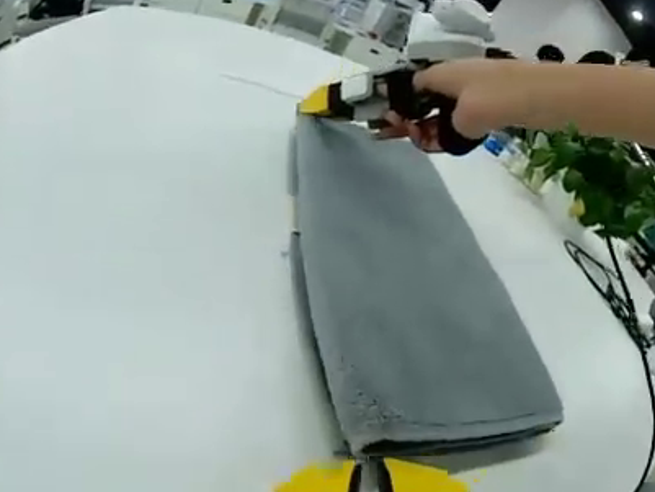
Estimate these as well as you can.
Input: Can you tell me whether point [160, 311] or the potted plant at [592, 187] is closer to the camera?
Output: point [160, 311]
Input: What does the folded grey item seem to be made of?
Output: Soft, fuzzy fabric
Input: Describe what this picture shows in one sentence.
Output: A folded grey cloth lies on a white table while a person's hand with a yellow-tipped gripper device holds its far corner, with green leaves off to the right.
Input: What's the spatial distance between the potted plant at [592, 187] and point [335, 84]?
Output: around 611 millimetres
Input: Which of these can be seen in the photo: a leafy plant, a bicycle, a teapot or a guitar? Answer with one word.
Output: Plant
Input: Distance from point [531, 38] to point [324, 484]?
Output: around 3821 millimetres
